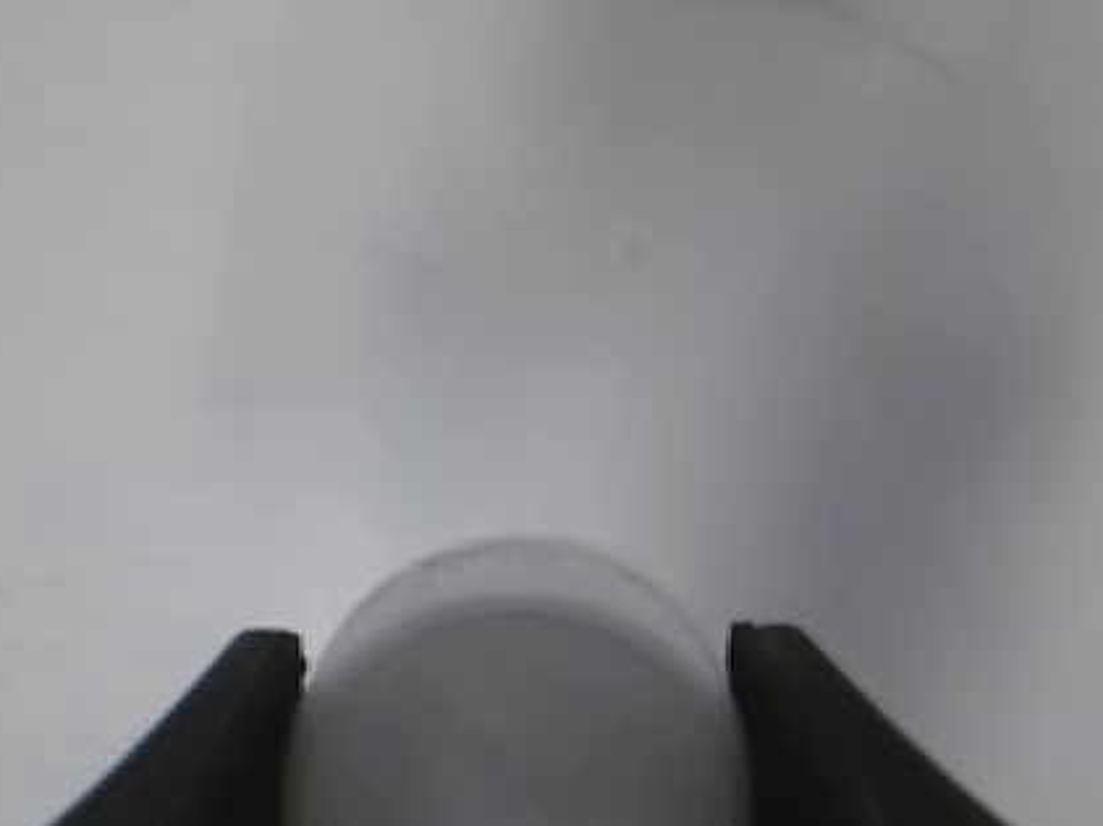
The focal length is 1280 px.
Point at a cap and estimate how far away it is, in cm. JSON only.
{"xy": [517, 787], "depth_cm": 10.1}
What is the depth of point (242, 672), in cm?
10.6
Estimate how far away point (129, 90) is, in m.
0.214
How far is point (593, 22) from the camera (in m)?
0.213
